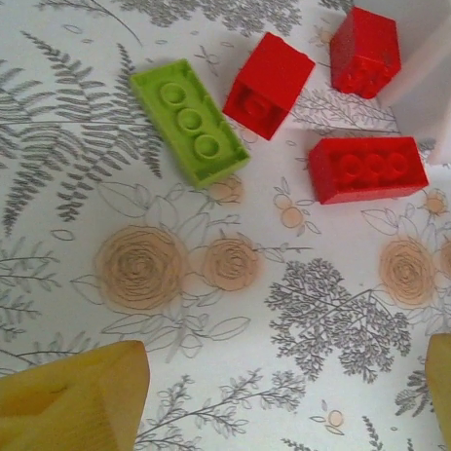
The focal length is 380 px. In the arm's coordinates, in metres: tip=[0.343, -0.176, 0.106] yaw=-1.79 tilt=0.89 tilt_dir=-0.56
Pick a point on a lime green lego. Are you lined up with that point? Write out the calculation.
Lime green lego: pixel (175, 100)
Going straight down, the gripper lands at: (212, 361)
Gap right in the image ≈ -0.029 m
Gap up in the image ≈ 0.124 m
Image right, in the arm's axes = (cos(yaw), sin(yaw)) = (cos(-1.79), sin(-1.79)) = (-0.217, -0.976)
Image up, in the arm's axes = (-sin(yaw), cos(yaw)) = (0.976, -0.217)
Move = gap right * image right + gap up * image up = -0.029 * (-0.217, -0.976) + 0.124 * (0.976, -0.217) = (0.127, 0.001) m
New position = tip + move = (0.343, -0.176) + (0.127, 0.001) = (0.470, -0.175) m
Distance to move = sqrt(0.127^2 + 0.001^2) = 0.127 m
Lined up (within 0.02 m)? 0.127 >= 0.02, so no
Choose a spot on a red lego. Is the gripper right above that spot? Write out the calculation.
Red lego: pixel (271, 80)
Going straight down, the gripper lands at: (212, 361)
Gap right in the image ≈ 0.015 m
Gap up in the image ≈ 0.131 m
Image right, in the arm's axes = (cos(yaw), sin(yaw)) = (cos(-1.79), sin(-1.79)) = (-0.217, -0.976)
Image up, in the arm's axes = (-sin(yaw), cos(yaw)) = (0.976, -0.217)
Move = gap right * image right + gap up * image up = 0.015 * (-0.217, -0.976) + 0.131 * (0.976, -0.217) = (0.125, -0.043) m
New position = tip + move = (0.343, -0.176) + (0.125, -0.043) = (0.468, -0.219) m
Distance to move = sqrt(0.125^2 + (-0.043)^2) = 0.132 m
Lined up (within 0.02 m)? 0.132 >= 0.02, so no
